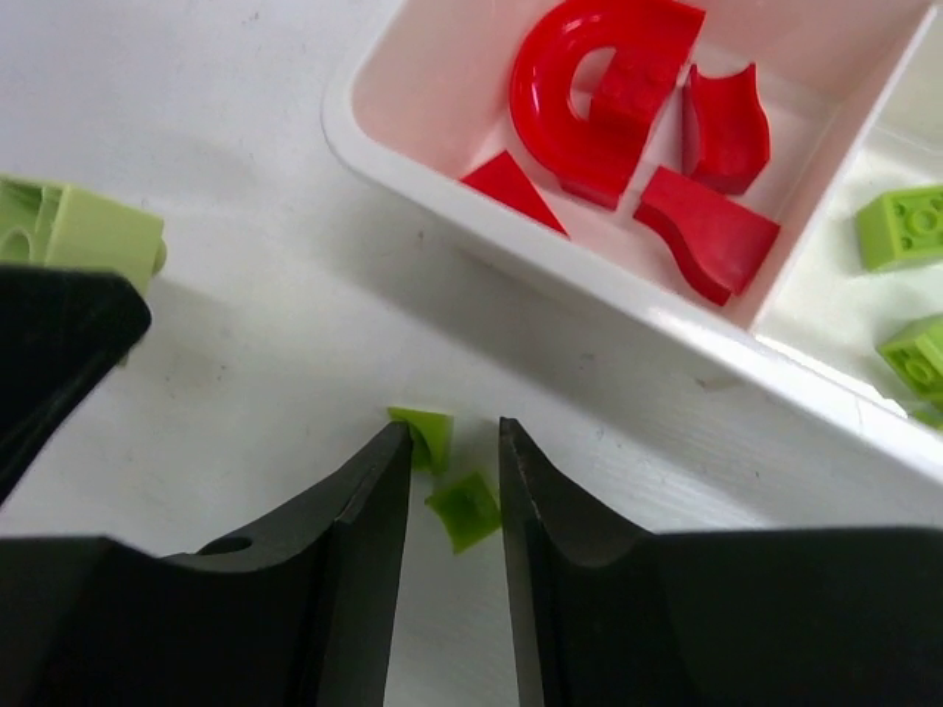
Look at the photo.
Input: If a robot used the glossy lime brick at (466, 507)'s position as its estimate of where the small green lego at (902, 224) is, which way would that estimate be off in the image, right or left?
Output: Left.
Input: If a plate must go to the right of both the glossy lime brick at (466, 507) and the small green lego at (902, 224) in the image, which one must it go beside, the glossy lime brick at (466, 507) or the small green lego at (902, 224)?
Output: The small green lego.
